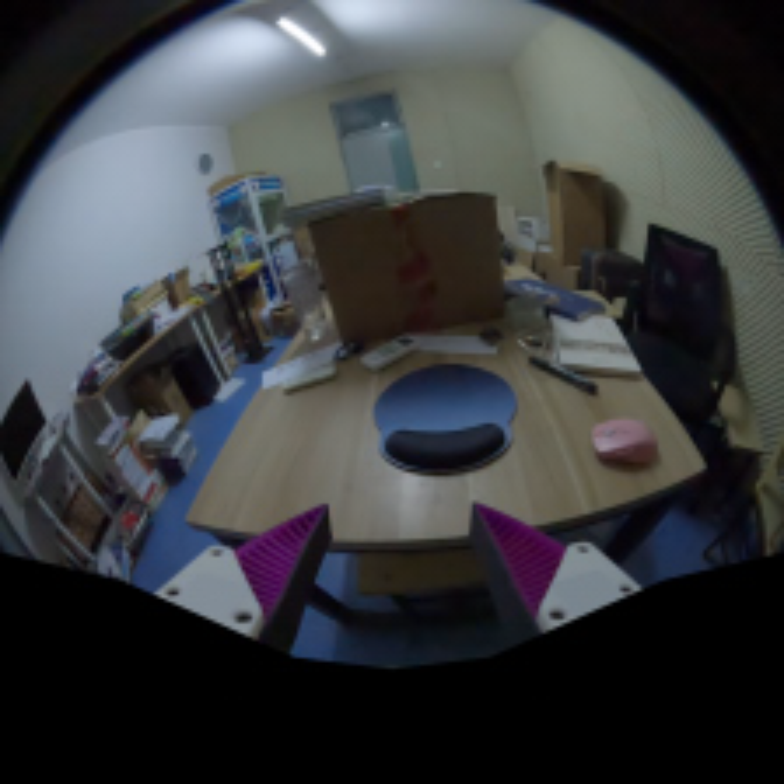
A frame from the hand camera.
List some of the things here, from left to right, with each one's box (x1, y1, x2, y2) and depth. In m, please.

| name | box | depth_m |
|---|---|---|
| cardboard box | [126, 364, 192, 424] | 1.683 |
| cardboard box | [161, 266, 192, 308] | 2.039 |
| white remote control | [284, 364, 336, 392] | 0.640 |
| clear plastic bottle | [284, 259, 326, 340] | 0.734 |
| cardboard box | [308, 192, 504, 343] | 0.636 |
| white remote control | [360, 336, 416, 371] | 0.651 |
| blue mouse pad | [374, 364, 518, 472] | 0.462 |
| blue book | [504, 280, 606, 322] | 0.649 |
| black pen | [528, 357, 598, 396] | 0.444 |
| cardboard box | [536, 252, 581, 290] | 2.130 |
| cardboard box | [542, 161, 606, 266] | 1.488 |
| open notebook | [550, 315, 640, 374] | 0.518 |
| pink computer mouse | [592, 420, 658, 466] | 0.297 |

